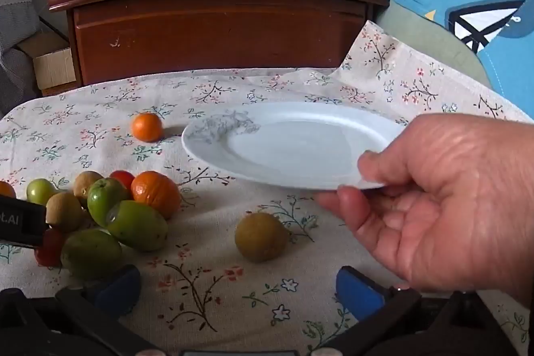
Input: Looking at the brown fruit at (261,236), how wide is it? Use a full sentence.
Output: For the brown fruit at (261,236), the width is 1.1 inches.
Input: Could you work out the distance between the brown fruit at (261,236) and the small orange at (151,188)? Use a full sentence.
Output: The real-world distance between the brown fruit at (261,236) and the small orange at (151,188) is approximately 2.8 inches.
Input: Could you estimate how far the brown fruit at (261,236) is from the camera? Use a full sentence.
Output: The distance from the camera to the brown fruit at (261,236) is 6.1 inches.
